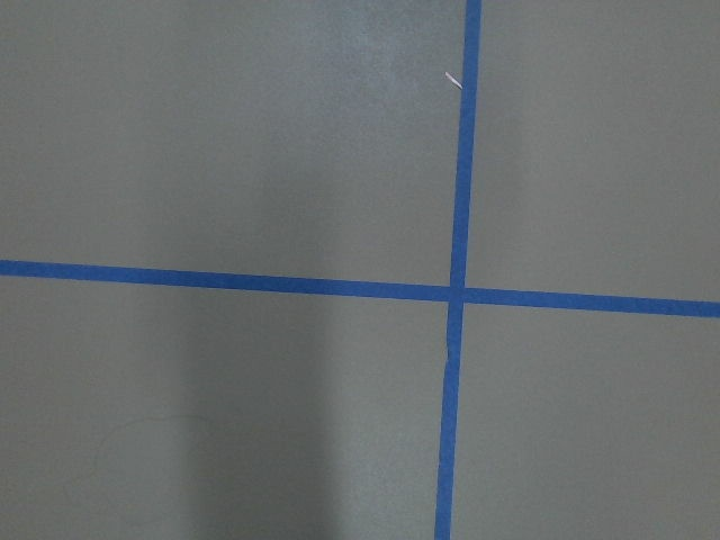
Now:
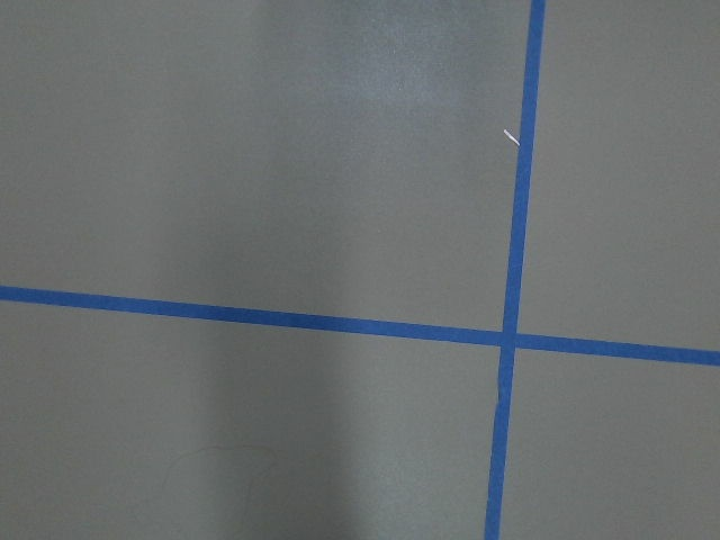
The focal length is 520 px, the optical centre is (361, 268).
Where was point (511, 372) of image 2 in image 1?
[460, 329]
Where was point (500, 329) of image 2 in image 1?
[448, 283]
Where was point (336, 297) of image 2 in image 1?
[274, 256]
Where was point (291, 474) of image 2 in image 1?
[232, 444]
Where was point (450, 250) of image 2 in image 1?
[392, 202]
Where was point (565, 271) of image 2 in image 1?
[514, 220]
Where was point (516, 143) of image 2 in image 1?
[459, 86]
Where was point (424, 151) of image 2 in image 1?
[362, 98]
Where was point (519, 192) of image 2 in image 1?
[463, 139]
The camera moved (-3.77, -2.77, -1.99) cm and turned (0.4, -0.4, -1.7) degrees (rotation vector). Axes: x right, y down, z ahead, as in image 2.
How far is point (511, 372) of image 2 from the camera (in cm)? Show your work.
In image 1: (460, 329)
Lens distortion: small
Corrected for the turn = (460, 329) rotated by (-0.4, 0.4, 1.7) degrees = (462, 336)
Disparity in x = 462 - 511 = -49 px
Pixels from centre = 462 - 361 = 101 px
Depth = (focal length × move right - pixels from centre × move ahead) / disparity = (520 × (-3.77) - 101 × (-1.99)) / (-49) = (-1960.4 - (-200.99)) / (-49) = -1759.41 / (-49) = 35.9 cm
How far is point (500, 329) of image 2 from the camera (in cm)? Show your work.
In image 1: (448, 283)
Lens distortion: small
Corrected for the turn = (448, 283) rotated by (-0.4, 0.4, 1.7) degrees = (451, 289)
Disparity in x = 451 - 500 = -49 px
Pixels from centre = 451 - 361 = 90 px
Depth = (focal length × move right - pixels from centre × move ahead) / disparity = (520 × (-3.77) - 90 × (-1.99)) / (-49) = (-1960.4 - (-179.1)) / (-49) = -1781.3 / (-49) = 36.4 cm
